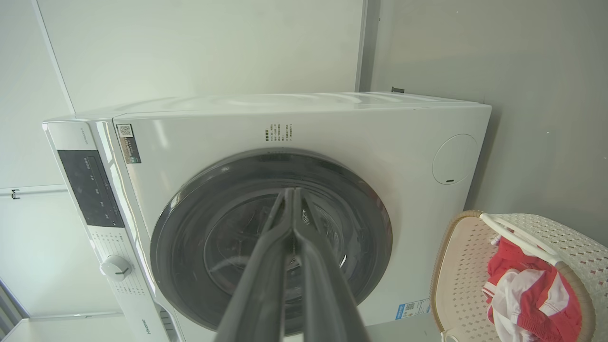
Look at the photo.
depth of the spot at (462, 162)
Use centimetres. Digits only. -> 47
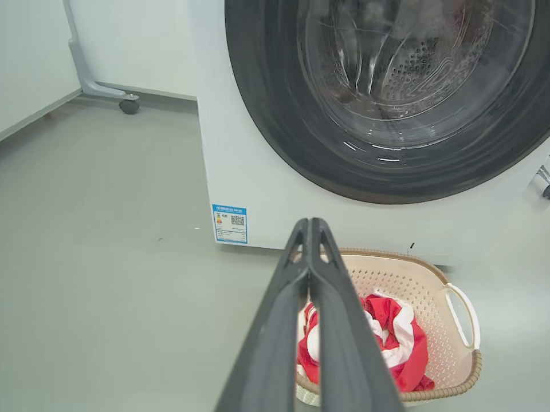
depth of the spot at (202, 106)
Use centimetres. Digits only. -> 46
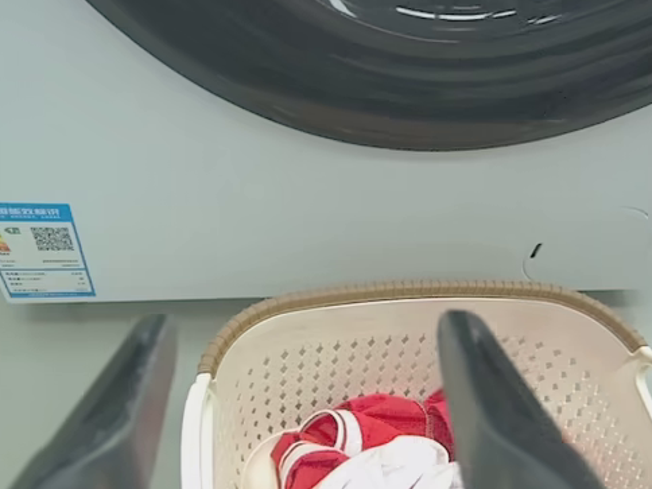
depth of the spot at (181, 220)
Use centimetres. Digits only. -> 50
